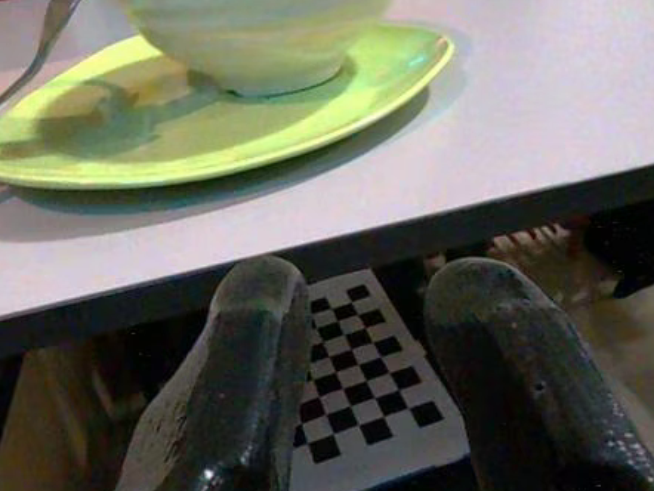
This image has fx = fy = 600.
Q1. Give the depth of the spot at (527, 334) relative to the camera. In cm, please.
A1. Its depth is about 7.1 cm.

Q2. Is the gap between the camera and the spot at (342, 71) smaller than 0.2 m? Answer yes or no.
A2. No

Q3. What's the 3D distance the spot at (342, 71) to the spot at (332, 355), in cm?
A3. About 50.5 cm apart.

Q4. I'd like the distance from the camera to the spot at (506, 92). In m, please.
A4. The depth is 0.261 m.

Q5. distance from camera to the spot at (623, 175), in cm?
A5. The spot at (623, 175) sits about 20.6 cm away.

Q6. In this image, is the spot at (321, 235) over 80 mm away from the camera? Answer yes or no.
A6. Yes

